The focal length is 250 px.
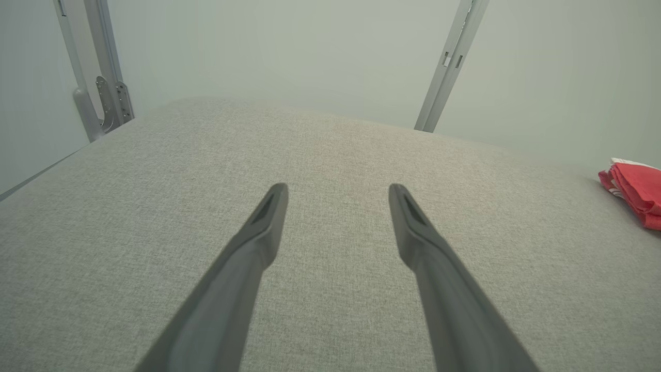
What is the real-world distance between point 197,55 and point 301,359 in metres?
0.759

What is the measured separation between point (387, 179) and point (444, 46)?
0.554 metres

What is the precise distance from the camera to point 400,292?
19.9 cm

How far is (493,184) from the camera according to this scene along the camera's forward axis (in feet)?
1.137

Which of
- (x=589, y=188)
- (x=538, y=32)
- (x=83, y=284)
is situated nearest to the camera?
(x=83, y=284)

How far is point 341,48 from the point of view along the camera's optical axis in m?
0.667

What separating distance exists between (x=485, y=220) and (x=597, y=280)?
118 mm

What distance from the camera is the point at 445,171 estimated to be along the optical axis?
35.0 cm

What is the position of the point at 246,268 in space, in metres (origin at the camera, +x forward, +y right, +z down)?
(0.074, -0.025, 0.026)

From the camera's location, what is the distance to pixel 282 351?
0.158 m

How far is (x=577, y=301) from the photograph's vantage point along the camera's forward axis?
21.7 cm

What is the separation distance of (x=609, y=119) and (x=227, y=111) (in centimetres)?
115.3

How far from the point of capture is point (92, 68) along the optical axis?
641mm

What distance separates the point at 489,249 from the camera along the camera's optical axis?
0.806ft

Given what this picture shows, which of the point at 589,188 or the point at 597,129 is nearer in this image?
the point at 589,188

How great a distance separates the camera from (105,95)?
27.45 inches

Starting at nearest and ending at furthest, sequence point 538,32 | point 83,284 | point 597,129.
point 83,284, point 538,32, point 597,129

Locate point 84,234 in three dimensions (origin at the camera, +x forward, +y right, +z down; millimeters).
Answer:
(187, -190, 43)

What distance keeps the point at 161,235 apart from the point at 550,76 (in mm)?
986

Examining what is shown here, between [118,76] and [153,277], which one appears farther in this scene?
[118,76]

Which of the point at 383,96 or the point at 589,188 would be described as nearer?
the point at 589,188

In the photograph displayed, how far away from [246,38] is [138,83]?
35.7 centimetres

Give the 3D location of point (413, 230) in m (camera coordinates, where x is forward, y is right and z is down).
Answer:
(0.086, 0.028, 0.017)
